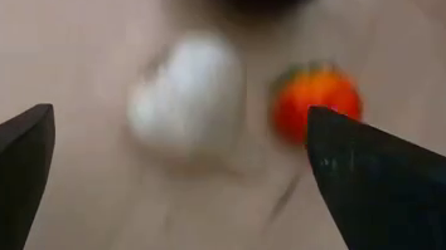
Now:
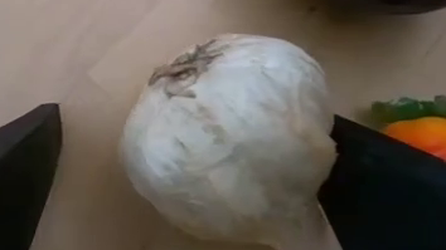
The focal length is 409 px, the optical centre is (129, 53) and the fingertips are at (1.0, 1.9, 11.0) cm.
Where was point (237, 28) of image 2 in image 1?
[180, 37]
